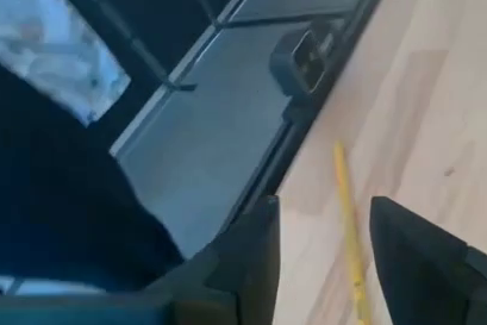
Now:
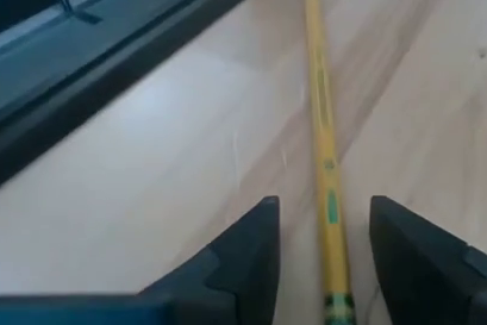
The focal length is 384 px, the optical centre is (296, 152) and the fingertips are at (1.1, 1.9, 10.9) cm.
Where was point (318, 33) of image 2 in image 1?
[345, 179]
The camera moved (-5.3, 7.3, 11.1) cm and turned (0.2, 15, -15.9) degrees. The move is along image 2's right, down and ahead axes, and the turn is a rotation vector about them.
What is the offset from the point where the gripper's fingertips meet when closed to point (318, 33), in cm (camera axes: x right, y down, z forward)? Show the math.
Match in image 1: (345, 179)
Lens distortion: small
Without the rotation = (345, 179) rotated by (-0.2, -15, 15.9) degrees = (236, 179)
Parallax in y = 179 - 33 = 146 px
Pixels from centre = 179 - 152 = 27 px
Depth = (focal length · move down - pixels from centre · move ahead) / parallax = (384 · 7.3 - 27 · 11.1) / 146 = (2803.2 - 299.7) / 146 = 2503.5 / 146 = 17.1 cm
Right of the camera = (x - centre x) · depth / focal length = (318 - 296) · 17.1 / 384 = 1.0 cm
Down from the camera = (y - centre y) · depth / focal length = (33 - 152) · 17.1 / 384 = -5.3 cm
From the fingertips = (right, down, depth) - fingertips = (1.0, -5.3, 17.1) - (1.1, 1.9, 10.9) = (-0.1, -7.2, 6.2) cm
Between the fingers? no
